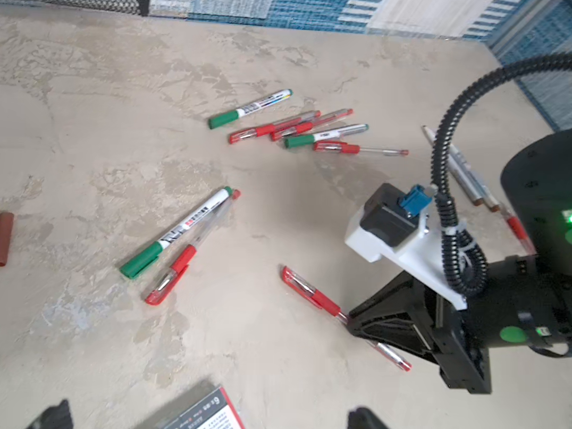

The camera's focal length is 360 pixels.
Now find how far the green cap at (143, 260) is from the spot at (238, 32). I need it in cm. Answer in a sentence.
The estimated distance from the green cap at (143, 260) to the spot at (238, 32) is 37.1cm.
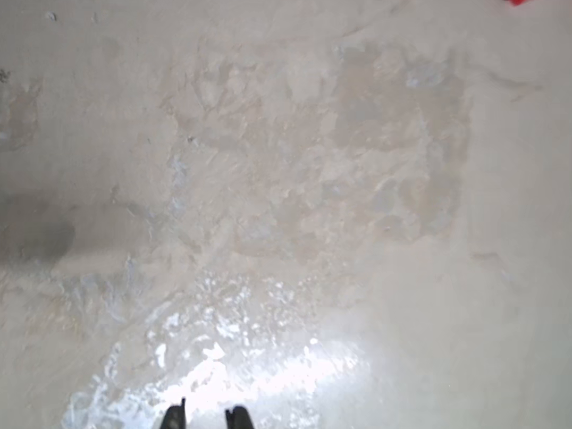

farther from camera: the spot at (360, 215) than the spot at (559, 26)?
no
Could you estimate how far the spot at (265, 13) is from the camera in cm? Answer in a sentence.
In camera coordinates, the spot at (265, 13) has a depth of 14.2cm.
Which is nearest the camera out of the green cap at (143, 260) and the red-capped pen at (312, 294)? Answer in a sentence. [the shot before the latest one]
Between the green cap at (143, 260) and the red-capped pen at (312, 294), the one closer to the camera is the green cap.
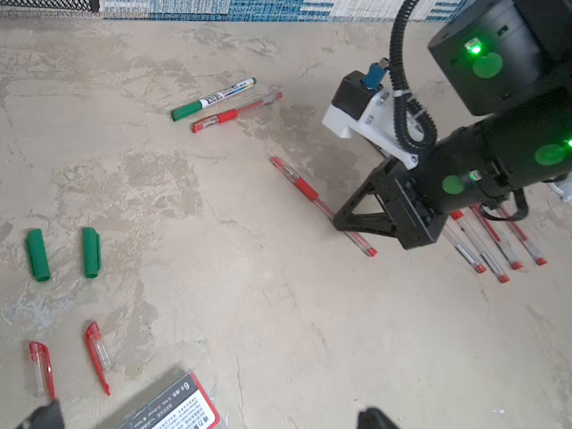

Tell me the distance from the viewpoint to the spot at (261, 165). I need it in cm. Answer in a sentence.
The camera depth at the spot at (261, 165) is 42.5cm.
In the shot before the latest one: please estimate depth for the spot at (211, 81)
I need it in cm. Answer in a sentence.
The distance between the lens and the spot at (211, 81) is 13.5cm.
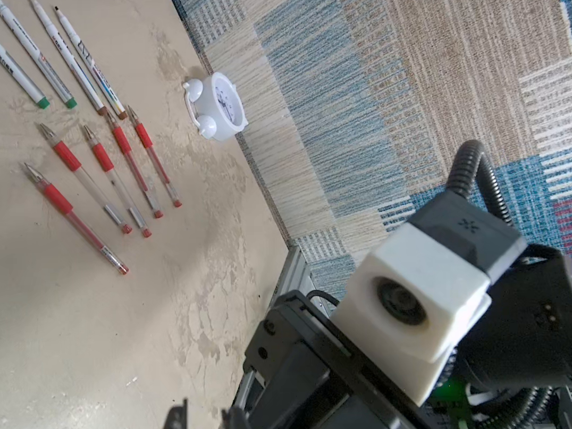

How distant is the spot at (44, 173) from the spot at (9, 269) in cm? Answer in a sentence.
The Euclidean distance from the spot at (9, 269) to the spot at (44, 173) measures 9.5cm.
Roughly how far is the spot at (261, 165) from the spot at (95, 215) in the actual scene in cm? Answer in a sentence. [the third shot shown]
From the spot at (261, 165) to the spot at (95, 215) it is 19.6cm.
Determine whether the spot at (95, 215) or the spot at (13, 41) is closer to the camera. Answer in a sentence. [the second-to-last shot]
Between the spot at (95, 215) and the spot at (13, 41), the one more in the foreground is the spot at (95, 215).
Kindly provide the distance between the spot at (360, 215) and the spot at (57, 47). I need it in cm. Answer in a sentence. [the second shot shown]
The straight-line distance between the spot at (360, 215) and the spot at (57, 47) is 13.8cm.
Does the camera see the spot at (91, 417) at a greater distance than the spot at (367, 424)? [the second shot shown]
no
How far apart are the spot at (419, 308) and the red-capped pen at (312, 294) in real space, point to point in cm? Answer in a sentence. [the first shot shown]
distance from the spot at (419, 308) to the red-capped pen at (312, 294) is roughly 10.2cm
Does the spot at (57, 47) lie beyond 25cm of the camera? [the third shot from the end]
no
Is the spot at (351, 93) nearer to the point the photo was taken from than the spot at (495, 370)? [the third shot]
yes
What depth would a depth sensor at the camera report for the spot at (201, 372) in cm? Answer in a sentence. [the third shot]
Relative to the camera, the spot at (201, 372) sits at a depth of 28.0cm.
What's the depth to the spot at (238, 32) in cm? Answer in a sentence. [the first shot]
The camera is separated from the spot at (238, 32) by 52.3cm.
